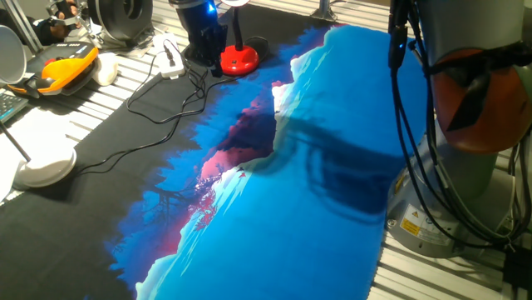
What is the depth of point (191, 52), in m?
0.745
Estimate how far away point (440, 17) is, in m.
0.478
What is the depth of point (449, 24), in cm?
47.3
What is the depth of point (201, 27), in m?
0.726
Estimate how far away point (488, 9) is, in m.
0.446
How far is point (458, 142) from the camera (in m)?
0.517
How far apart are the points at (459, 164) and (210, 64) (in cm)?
50.8
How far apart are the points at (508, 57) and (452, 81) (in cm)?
6.4
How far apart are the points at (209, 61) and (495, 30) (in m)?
0.514
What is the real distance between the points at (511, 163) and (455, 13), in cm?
21.3
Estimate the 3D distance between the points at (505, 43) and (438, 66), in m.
0.077
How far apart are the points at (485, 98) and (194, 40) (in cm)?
51.3
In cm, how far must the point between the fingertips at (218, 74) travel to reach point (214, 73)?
2.3
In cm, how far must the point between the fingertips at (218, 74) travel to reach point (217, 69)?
2.6
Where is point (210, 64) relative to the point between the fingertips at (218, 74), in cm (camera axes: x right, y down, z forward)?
-1.0, -1.3, -4.2
